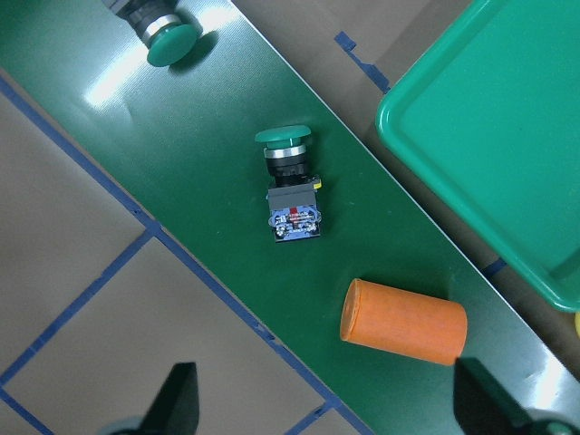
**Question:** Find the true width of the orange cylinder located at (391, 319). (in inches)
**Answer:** about 1.8 inches

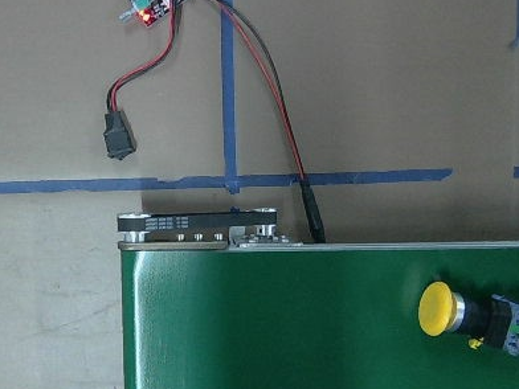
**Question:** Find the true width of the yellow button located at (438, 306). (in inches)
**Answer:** about 1.1 inches

